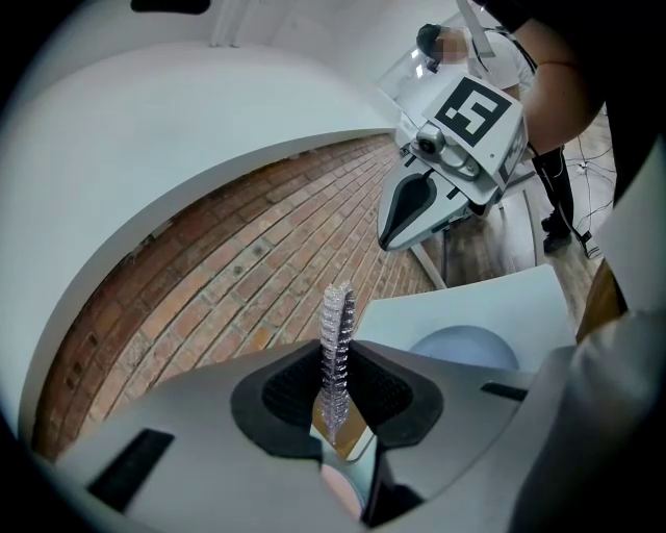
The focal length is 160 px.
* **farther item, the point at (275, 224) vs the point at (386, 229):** point at (275, 224)
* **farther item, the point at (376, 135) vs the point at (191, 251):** point at (376, 135)
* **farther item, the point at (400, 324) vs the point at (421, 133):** point at (400, 324)
